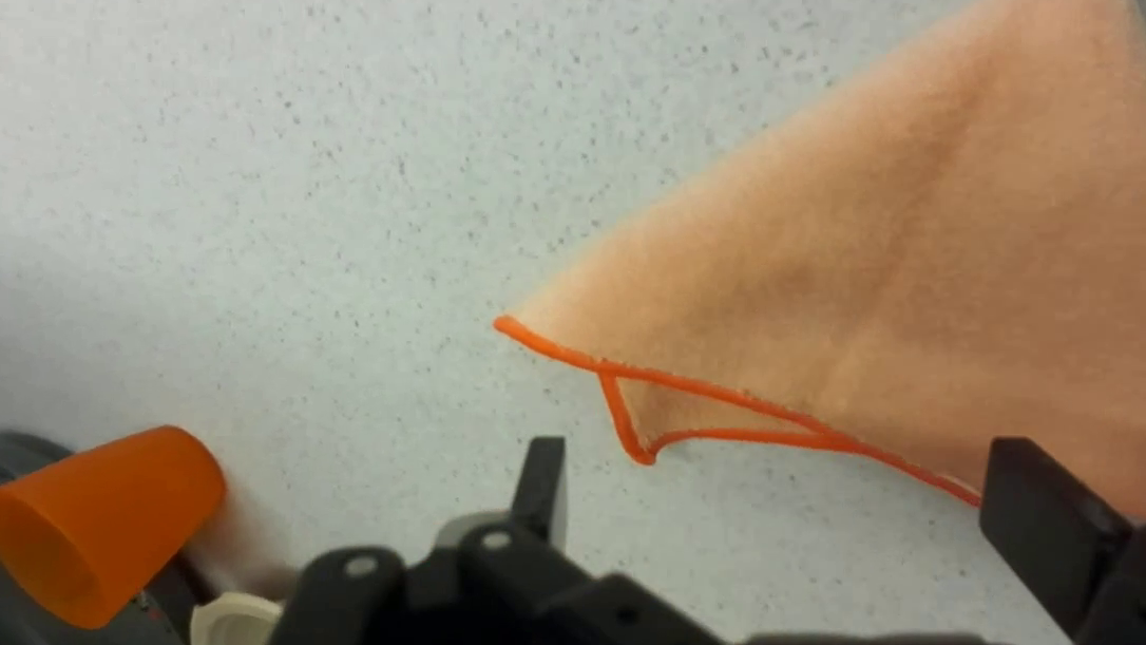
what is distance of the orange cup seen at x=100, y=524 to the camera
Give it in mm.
Approx. 342 millimeters.
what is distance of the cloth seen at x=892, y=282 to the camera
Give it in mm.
Approx. 207 millimeters.
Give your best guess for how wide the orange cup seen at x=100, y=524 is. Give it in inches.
Approx. 3 inches.
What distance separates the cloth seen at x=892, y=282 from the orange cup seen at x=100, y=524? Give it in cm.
Approx. 34 centimeters.
